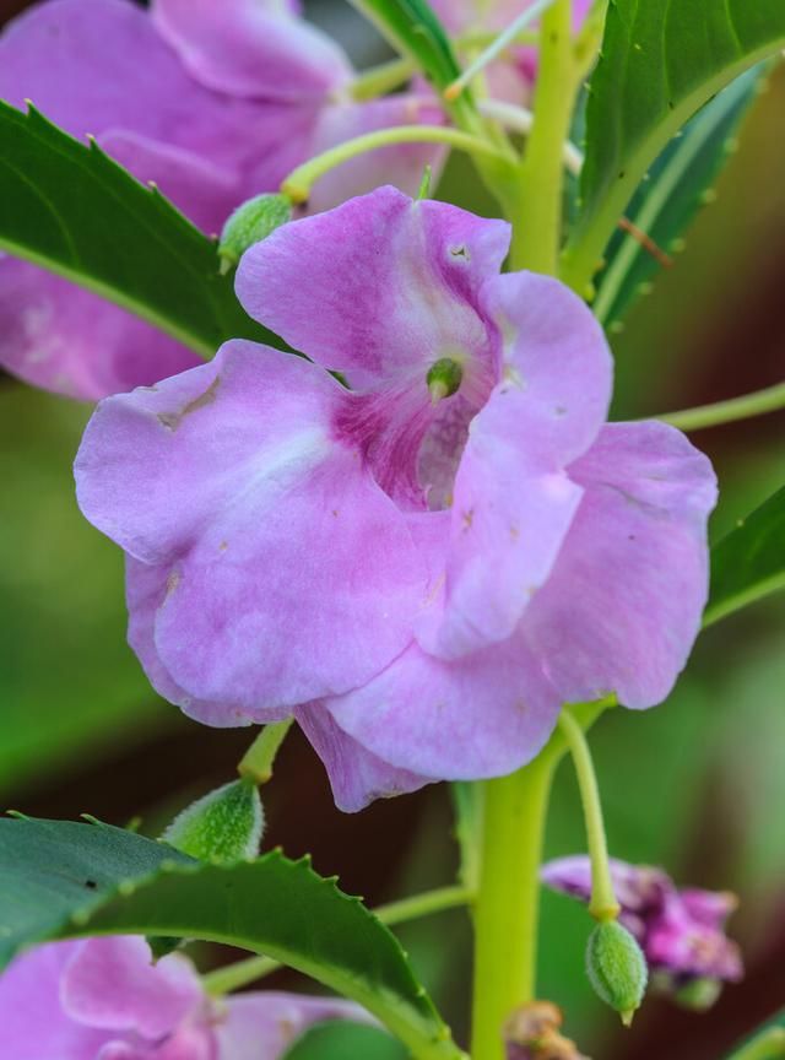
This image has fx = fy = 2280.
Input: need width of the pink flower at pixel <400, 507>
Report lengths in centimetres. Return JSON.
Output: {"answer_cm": 4.1}
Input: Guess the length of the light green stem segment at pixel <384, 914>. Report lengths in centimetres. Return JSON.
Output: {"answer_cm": 2.3}
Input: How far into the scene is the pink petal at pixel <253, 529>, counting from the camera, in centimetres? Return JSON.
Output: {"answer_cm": 15.1}
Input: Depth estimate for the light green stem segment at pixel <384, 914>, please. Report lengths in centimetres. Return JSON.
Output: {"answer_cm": 18.7}
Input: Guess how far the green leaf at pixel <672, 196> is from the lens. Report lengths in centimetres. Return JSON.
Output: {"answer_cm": 20.0}
